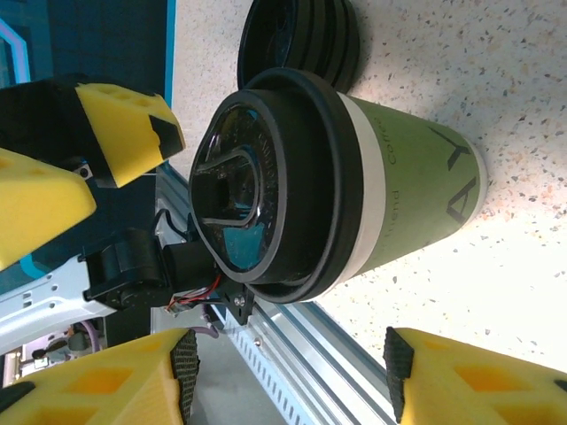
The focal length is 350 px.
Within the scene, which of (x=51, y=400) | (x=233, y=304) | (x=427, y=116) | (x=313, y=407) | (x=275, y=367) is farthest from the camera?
(x=233, y=304)

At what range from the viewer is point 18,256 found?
0.117 m

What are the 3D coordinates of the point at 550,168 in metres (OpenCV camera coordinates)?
(0.120, -0.021, 0.154)

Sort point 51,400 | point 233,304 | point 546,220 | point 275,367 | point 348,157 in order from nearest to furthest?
point 51,400 → point 348,157 → point 546,220 → point 275,367 → point 233,304

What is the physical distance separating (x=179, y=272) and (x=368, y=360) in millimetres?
247

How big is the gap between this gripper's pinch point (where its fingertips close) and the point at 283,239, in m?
0.029

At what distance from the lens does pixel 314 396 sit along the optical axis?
1.038 ft

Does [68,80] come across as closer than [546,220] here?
No

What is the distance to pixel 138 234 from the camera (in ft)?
1.300

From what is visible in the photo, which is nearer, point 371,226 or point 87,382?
point 87,382

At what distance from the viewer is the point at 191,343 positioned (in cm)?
9.1

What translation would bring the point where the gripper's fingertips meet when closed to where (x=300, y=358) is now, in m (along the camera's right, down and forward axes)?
(0.014, 0.101, 0.238)

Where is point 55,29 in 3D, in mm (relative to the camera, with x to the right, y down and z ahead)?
(-354, -288, 529)

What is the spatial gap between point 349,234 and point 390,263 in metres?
0.142

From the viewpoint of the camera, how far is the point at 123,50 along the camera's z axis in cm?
58.7

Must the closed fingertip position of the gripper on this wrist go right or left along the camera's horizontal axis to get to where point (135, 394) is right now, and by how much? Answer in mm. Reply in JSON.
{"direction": "left", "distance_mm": 28}

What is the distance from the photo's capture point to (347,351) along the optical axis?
27.6 centimetres

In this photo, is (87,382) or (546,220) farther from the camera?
(546,220)

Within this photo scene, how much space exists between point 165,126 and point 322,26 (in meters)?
0.111

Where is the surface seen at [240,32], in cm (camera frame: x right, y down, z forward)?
(-4.8, -20.0, 37.5)

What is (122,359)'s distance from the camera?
0.073m

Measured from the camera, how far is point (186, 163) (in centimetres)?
55.3

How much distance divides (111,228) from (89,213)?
638 mm

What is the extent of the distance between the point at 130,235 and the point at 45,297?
0.105 m

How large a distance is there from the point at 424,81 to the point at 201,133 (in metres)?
0.353

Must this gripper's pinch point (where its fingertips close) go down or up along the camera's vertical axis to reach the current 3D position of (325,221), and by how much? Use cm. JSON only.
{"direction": "up", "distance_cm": 3.3}

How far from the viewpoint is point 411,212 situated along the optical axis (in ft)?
0.420
